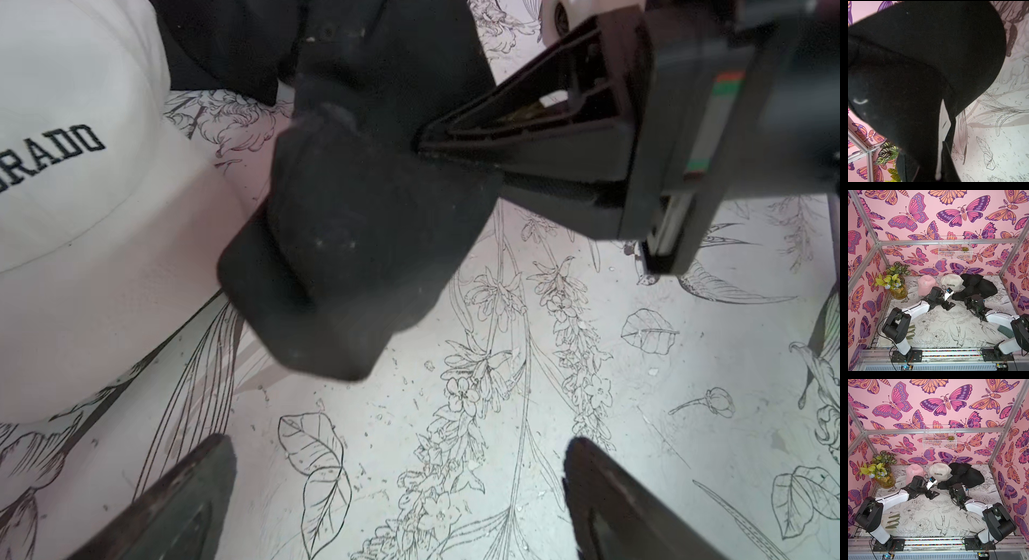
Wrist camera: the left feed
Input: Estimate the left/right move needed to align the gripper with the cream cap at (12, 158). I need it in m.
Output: Left 0.186 metres.
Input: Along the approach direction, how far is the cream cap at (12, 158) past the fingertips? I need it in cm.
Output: ~11.2 centimetres.
